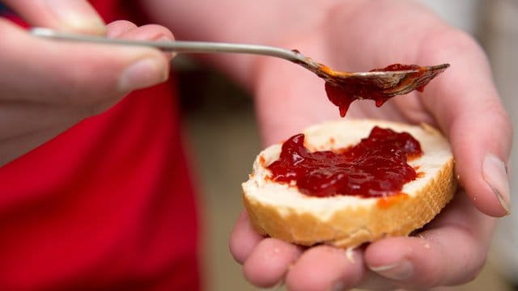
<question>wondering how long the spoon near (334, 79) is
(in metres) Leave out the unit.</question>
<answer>0.138</answer>
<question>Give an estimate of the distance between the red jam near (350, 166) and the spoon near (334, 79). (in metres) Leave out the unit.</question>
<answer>0.031</answer>
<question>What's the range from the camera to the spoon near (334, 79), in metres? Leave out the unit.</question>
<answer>0.333</answer>
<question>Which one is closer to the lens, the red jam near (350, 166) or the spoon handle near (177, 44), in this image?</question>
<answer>spoon handle</answer>
